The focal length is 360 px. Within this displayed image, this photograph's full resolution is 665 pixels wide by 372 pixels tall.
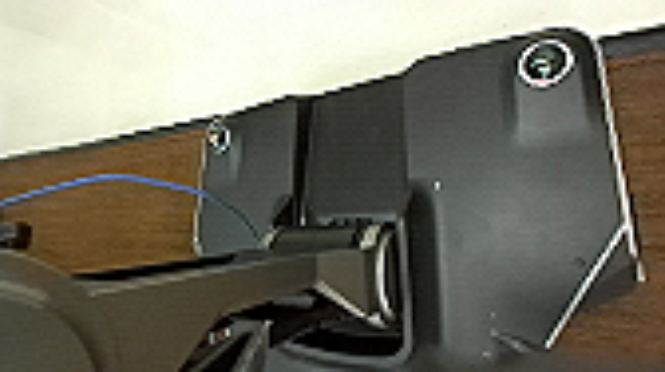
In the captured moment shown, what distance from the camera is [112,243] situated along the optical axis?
1.094 metres

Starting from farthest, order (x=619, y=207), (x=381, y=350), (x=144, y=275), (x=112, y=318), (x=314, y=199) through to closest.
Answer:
(x=314, y=199)
(x=381, y=350)
(x=619, y=207)
(x=144, y=275)
(x=112, y=318)

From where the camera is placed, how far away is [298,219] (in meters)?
0.586

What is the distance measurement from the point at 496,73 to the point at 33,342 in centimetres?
49.0

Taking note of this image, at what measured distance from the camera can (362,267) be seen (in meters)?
0.375

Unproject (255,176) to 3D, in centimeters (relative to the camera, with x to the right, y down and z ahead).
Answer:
(-13.5, -1.7, 63.0)

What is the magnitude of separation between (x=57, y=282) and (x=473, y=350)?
15.45 inches

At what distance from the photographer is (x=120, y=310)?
170 millimetres

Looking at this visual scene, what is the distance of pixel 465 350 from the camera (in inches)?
15.76

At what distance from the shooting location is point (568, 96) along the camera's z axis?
1.329ft

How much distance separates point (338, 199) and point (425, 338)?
0.783ft

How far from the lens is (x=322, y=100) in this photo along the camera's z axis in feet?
2.100

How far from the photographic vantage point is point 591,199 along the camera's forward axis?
1.240ft

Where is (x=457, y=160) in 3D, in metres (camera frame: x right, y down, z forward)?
(0.159, -0.032, 0.452)

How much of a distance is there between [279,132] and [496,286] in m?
0.410

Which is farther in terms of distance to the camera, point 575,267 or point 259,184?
point 259,184

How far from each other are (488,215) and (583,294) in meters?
0.120

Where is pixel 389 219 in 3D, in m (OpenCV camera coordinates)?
(0.082, 0.048, 0.505)

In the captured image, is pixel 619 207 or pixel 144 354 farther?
pixel 619 207

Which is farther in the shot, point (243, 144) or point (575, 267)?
point (243, 144)

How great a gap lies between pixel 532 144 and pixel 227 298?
0.375 metres

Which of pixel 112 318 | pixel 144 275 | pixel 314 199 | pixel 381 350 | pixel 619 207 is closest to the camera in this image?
pixel 112 318

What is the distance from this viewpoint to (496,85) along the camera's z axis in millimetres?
445
